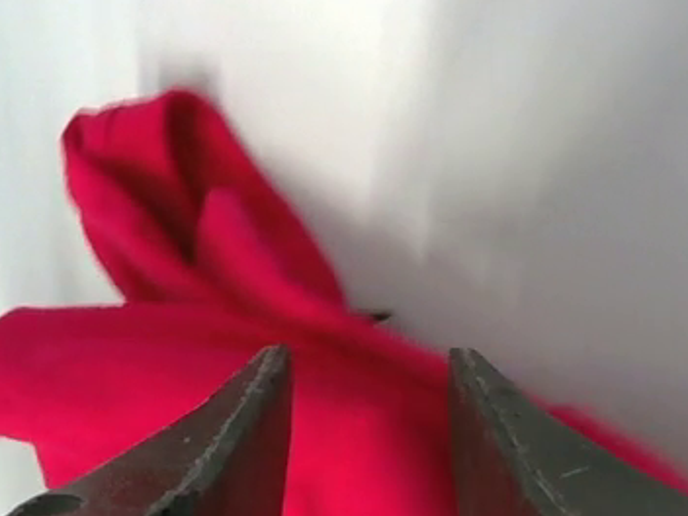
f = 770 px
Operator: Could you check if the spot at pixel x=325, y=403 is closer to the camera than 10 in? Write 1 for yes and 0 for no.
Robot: 1
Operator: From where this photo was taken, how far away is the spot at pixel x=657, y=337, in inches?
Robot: 5.7 in.
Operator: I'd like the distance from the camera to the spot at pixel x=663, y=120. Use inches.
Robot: 5.3 in.
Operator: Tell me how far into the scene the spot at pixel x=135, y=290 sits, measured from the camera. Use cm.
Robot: 20.4 cm.
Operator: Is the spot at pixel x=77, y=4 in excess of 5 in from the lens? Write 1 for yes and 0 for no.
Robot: 1
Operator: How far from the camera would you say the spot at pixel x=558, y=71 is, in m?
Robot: 0.147 m.
